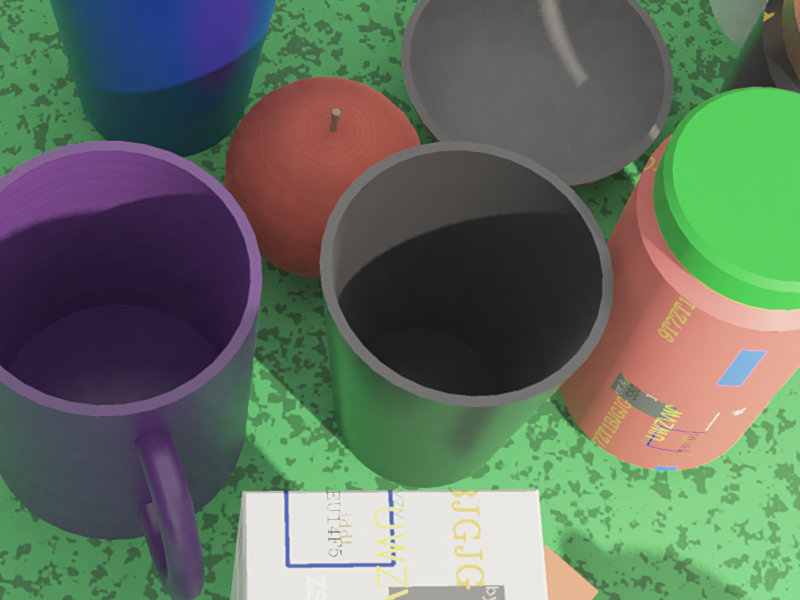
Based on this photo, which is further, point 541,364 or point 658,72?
point 658,72

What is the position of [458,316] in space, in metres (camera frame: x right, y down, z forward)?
(0.019, 0.005, 0.552)

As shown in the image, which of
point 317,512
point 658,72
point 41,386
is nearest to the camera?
point 317,512

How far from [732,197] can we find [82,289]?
0.685ft

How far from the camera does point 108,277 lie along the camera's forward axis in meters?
0.534

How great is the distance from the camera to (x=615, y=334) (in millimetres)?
497

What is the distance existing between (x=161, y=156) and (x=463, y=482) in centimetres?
15.1

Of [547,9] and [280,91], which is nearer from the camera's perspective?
[280,91]

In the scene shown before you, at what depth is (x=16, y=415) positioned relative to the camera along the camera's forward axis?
0.449 meters

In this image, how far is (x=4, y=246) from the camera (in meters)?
0.480

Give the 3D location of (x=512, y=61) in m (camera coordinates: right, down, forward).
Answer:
(0.040, -0.085, 0.612)

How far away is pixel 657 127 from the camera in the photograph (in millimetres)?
579

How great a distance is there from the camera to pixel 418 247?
0.521 m

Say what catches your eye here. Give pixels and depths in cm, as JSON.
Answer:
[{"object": "bowl", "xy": [541, 79], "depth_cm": 61.0}, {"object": "mug", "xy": [120, 327], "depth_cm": 54.9}]

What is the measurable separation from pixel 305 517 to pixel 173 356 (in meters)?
0.181

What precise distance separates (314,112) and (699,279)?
142 millimetres

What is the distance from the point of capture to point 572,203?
1.575 ft

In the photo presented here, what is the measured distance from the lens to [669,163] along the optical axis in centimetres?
44.9
